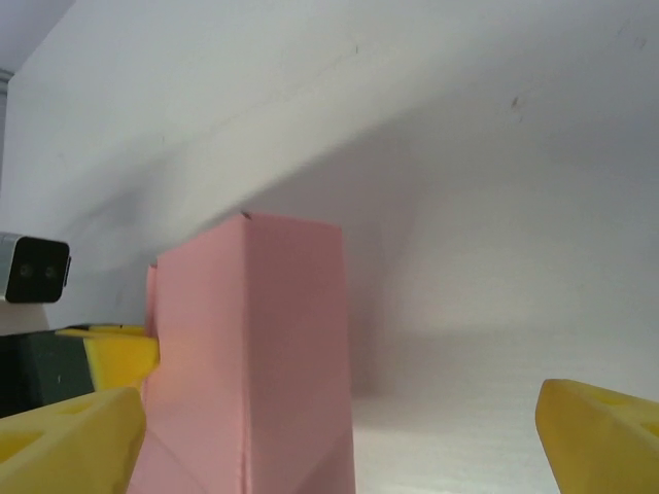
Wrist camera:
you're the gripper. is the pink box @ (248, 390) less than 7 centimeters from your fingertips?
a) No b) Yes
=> b) Yes
